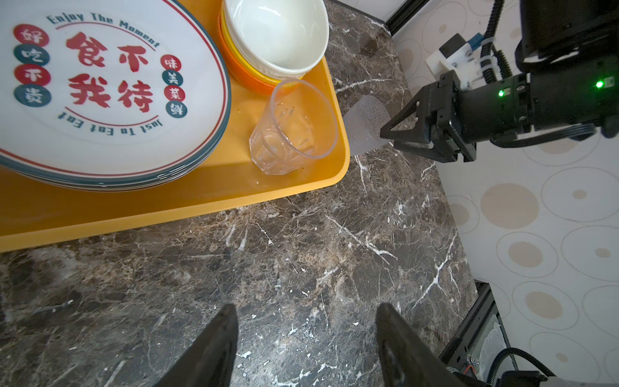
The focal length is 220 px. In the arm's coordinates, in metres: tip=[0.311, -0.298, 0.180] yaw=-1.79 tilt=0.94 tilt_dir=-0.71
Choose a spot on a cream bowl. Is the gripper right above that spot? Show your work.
Cream bowl: at (278, 30)
Where the gripper would land: (216, 291)
Error right in the picture ≈ 0.021 m
Error up in the picture ≈ 0.286 m
Picture right, in the arm's axes = (cos(yaw), sin(yaw)) = (cos(-1.79), sin(-1.79)) = (-0.217, -0.976)
Picture up, in the arm's axes = (-sin(yaw), cos(yaw)) = (0.976, -0.217)
Move = error right × picture right + error up × picture up = 0.021 × (-0.217, -0.976) + 0.286 × (0.976, -0.217) = (0.275, -0.083) m
New position = tip + move = (0.311, -0.298) + (0.275, -0.083) = (0.586, -0.381) m
Distance to move = √(0.275² + (-0.083)²) = 0.287 m
Lined up (within 0.02 m)? 0.287 ≥ 0.02, so no
